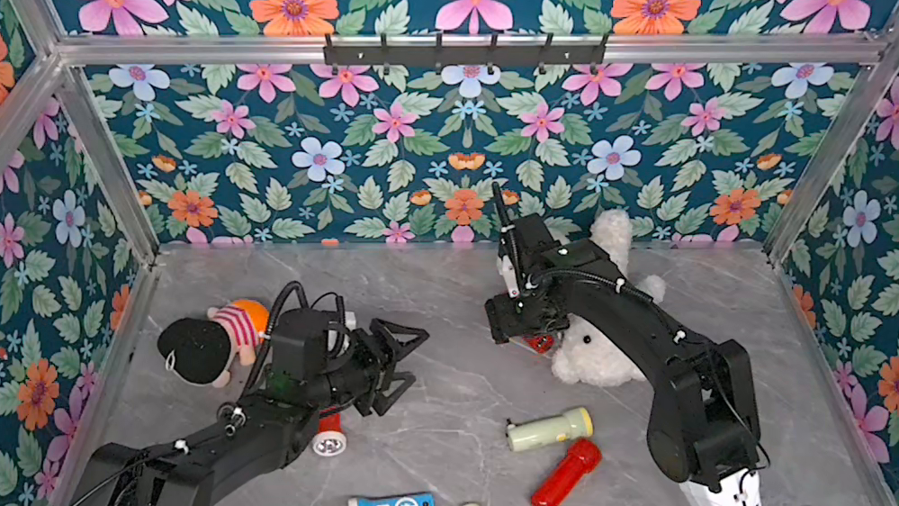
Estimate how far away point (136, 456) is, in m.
0.501
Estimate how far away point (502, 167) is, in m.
1.132
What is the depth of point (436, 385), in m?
1.040
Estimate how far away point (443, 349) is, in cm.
108.2
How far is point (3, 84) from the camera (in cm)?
86.8
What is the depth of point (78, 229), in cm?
105.3
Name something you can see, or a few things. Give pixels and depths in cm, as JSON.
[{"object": "black hook rail", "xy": [384, 57], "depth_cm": 93.8}, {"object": "red flashlight", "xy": [583, 456], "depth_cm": 92.6}]
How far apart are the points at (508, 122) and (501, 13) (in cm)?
17.6
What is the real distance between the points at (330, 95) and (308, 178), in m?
0.172
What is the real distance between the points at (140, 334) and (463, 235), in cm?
59.7
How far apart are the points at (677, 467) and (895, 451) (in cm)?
56.5
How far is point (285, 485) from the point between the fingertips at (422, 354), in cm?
27.7
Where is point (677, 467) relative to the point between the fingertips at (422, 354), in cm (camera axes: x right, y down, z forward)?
24.9, 9.2, -25.2
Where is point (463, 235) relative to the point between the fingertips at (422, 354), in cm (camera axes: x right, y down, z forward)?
7.4, -19.9, 35.6
